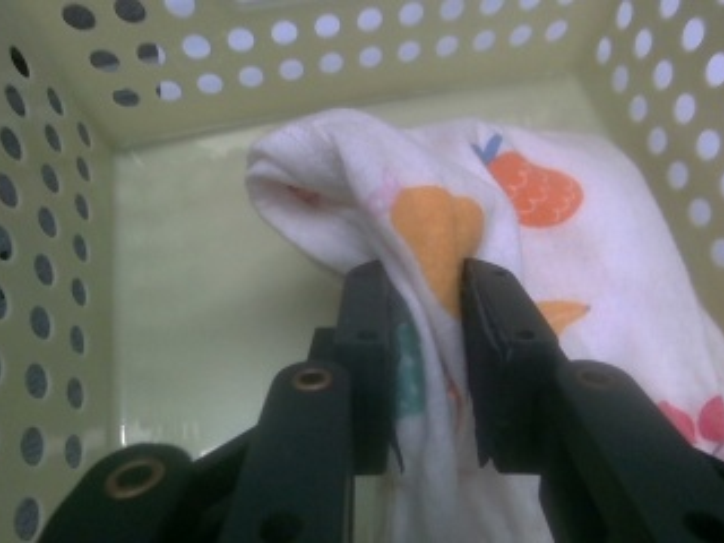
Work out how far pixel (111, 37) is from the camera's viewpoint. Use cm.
15.6cm
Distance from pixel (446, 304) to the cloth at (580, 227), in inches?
2.8in
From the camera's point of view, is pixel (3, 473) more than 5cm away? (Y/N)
Y
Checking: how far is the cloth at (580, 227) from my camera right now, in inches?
5.7in
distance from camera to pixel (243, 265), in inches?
6.8in
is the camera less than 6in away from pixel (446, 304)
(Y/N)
Y
